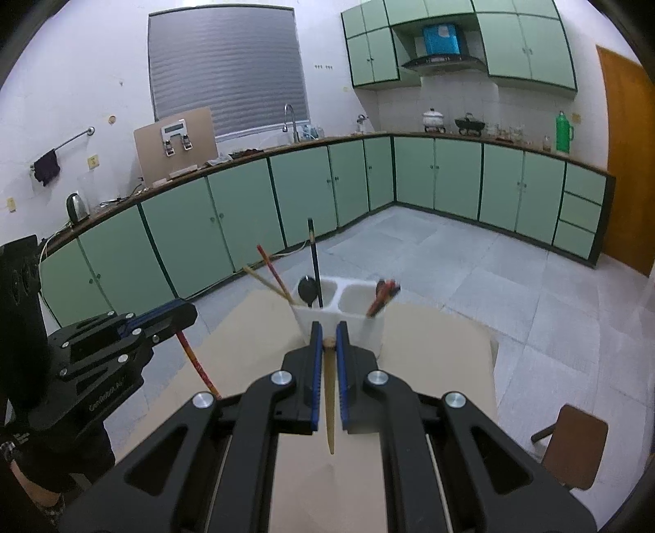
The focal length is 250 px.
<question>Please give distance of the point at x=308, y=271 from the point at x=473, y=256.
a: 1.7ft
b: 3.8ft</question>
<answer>b</answer>
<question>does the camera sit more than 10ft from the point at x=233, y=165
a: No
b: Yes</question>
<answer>a</answer>
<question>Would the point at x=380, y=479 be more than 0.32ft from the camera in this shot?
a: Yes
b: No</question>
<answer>a</answer>
